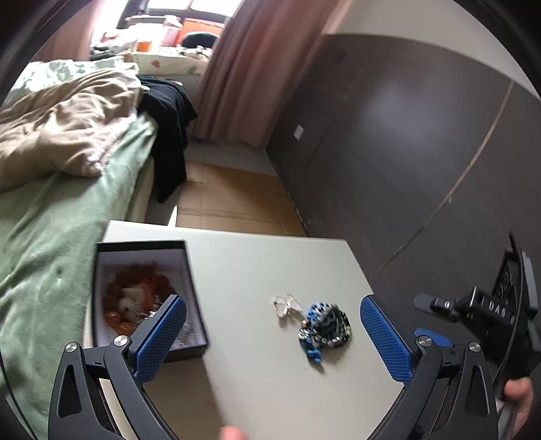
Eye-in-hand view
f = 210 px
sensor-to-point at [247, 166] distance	142 centimetres.
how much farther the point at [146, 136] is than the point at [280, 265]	16 centimetres.
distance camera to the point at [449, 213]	46 centimetres.
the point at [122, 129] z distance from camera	38 centimetres.
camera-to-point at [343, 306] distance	31 centimetres.
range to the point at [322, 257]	37 centimetres.
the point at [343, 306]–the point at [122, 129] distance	64 centimetres.
